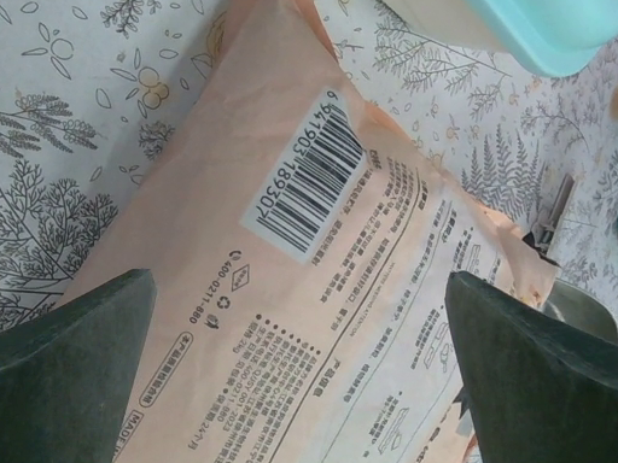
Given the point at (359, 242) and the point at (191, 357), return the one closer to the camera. point at (191, 357)
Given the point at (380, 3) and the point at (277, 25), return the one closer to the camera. point at (277, 25)
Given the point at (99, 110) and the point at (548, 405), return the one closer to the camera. point at (548, 405)
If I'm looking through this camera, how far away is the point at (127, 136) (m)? 0.225
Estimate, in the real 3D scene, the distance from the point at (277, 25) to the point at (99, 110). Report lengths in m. 0.083
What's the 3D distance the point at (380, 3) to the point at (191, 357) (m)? 0.234
